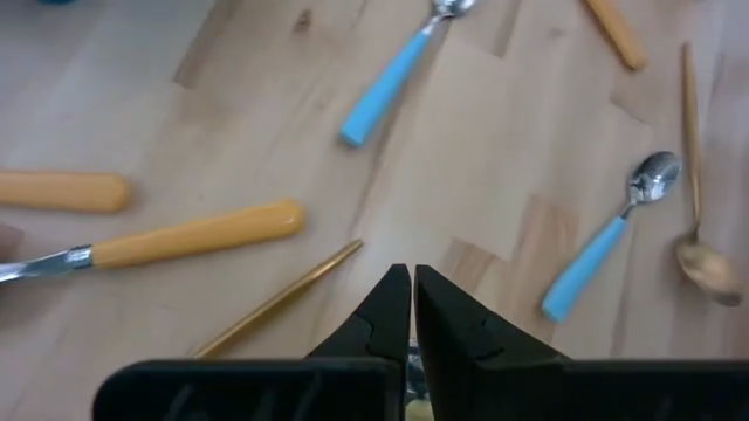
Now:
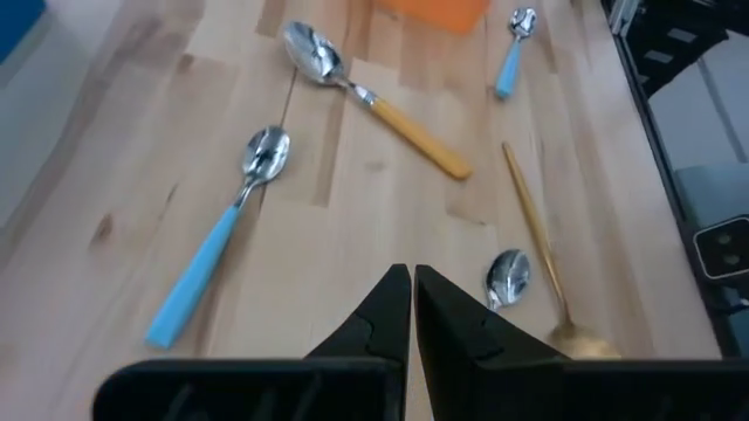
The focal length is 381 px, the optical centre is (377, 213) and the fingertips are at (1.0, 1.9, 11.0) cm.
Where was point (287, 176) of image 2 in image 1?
[472, 16]
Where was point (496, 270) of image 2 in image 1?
[648, 167]
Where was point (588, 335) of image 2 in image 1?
[713, 246]
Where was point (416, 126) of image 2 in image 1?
[603, 0]
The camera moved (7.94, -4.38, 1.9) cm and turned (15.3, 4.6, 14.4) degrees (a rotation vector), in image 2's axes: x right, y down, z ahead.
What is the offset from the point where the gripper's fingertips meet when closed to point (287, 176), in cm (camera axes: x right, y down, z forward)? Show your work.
Match in image 1: (472, 16)
Lens distortion: small
With the camera's turn undone = (472, 16) rotated by (-15.3, -4.6, -14.4) degrees = (398, 121)
Disparity in x = 398 - 287 = 111 px
Pixels from centre = 398 - 377 = 21 px
Depth = (focal length * move right - pixels from centre * move ahead) / disparity = (381 * 7.94 - 21 * 1.9) / 111 = (3025.14 - 39.9) / 111 = 2985.24 / 111 = 26.9 cm
Right of the camera = (x - centre x) * depth / focal length = (287 - 377) * 26.9 / 381 = -6.4 cm
Down from the camera = (y - centre y) * depth / focal length = (176 - 213) * 26.9 / 381 = -2.6 cm
Offset = (right, down, depth) - fingertips = (-6.4, -2.6, 26.9) - (1.0, 1.9, 11.0) = (-7.4, -4.5, 15.9) cm
If I closed now, would that point be between the fingertips? no
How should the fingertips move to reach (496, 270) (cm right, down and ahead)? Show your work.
Match in image 1: (648, 167)
Lens distortion: small
With the camera's turn undone = (648, 167) rotated by (-15.3, -4.6, -14.4) degrees = (594, 210)
Disparity in x = 594 - 496 = 98 px
Pixels from centre = 594 - 377 = 217 px
Depth = (focal length * move right - pixels from centre * move ahead) / disparity = (381 * 7.94 - 217 * 1.9) / 98 = (3025.14 - 412.3) / 98 = 2612.84 / 98 = 26.7 cm
Right of the camera = (x - centre x) * depth / focal length = (496 - 377) * 26.7 / 381 = 8.3 cm
Down from the camera = (y - centre y) * depth / focal length = (270 - 213) * 26.7 / 381 = 4.0 cm
Offset = (right, down, depth) - fingertips = (8.3, 4.0, 26.7) - (1.0, 1.9, 11.0) = (7.3, 2.1, 15.7) cm
If I closed now, would that point be between the fingertips? no
